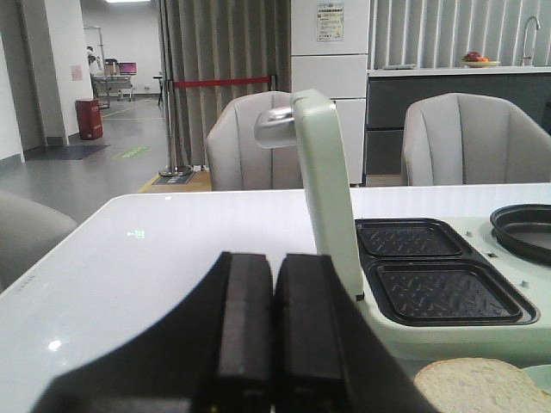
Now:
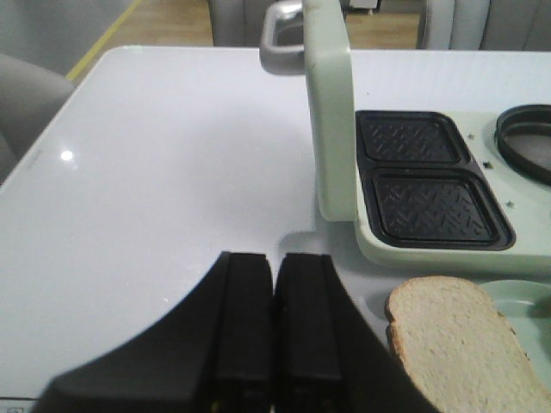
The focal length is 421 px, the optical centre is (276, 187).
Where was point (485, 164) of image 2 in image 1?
[489, 255]
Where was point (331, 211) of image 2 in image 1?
hidden
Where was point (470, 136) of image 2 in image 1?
[468, 234]
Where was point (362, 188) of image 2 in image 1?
[366, 277]
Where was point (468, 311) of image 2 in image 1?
[508, 393]
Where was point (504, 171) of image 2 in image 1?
[510, 259]
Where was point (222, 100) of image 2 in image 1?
[220, 228]
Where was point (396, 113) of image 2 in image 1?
[391, 221]
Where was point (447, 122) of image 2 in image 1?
[442, 225]
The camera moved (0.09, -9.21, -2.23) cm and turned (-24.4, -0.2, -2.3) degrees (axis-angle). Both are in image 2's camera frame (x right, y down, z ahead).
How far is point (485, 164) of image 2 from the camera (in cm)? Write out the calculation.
Same point in image 1: (489, 255)
Lens distortion: small
Corrected for the turn = (489, 255) rotated by (24.4, 0.2, 2.3) degrees = (496, 81)
Shift in y = 81 - 164 = -83 px
Pixels from centre = 81 - 187 = -106 px
Depth = (focal length * move down - pixels from centre * move ahead) / shift = (421 * (-9.21) - (-106) * (-2.23)) / (-83) = (-3877.41 - 236.38) / (-83) = -4113.79 / (-83) = 49.6 cm
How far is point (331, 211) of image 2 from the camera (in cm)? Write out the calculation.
Same point in image 1: hidden, so can't triangulate
Estimated depth: about 35.6 cm
